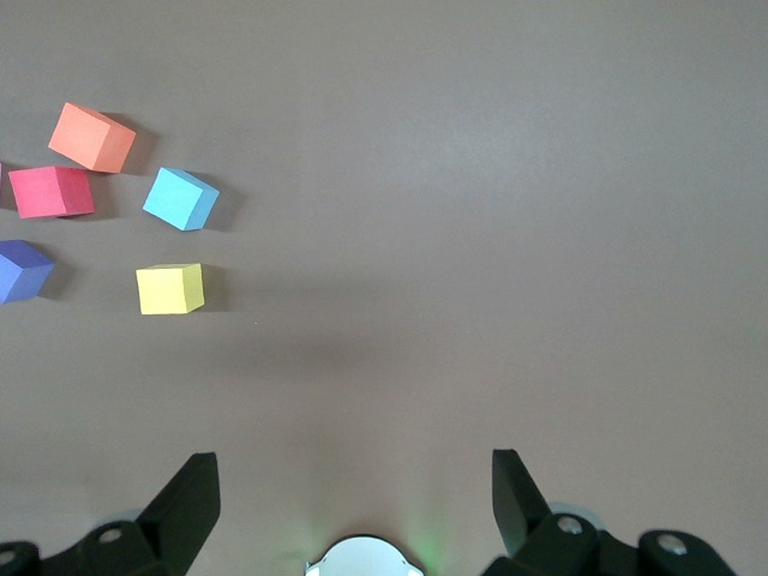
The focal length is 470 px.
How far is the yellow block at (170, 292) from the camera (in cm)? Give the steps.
Actual size ≈ 6.4 cm
Endpoints: (168, 264), (172, 313)
Size in pixels = √((172 - 168)² + (313 - 264)²) = 49 px
Distance from the camera = focal length × actual size / size in pixels = 470 × 6.4 / 49 = 61.4 cm
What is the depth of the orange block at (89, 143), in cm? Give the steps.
Actual size ≈ 6.8 cm
Endpoints: (81, 164), (102, 114)
Size in pixels = √((102 - 81)² + (164 - 114)²) = 54 px
Distance from the camera = focal length × actual size / size in pixels = 470 × 6.8 / 54 = 59.2 cm
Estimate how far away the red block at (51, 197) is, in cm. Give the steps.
Actual size ≈ 6.0 cm
Endpoints: (48, 167), (54, 216)
Size in pixels = √((54 - 48)² + (216 - 167)²) = 49 px
Distance from the camera = focal length × actual size / size in pixels = 470 × 6.0 / 49 = 57.6 cm
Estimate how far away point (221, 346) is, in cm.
68.1
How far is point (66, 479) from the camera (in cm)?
72.5
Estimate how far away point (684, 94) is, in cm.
60.5
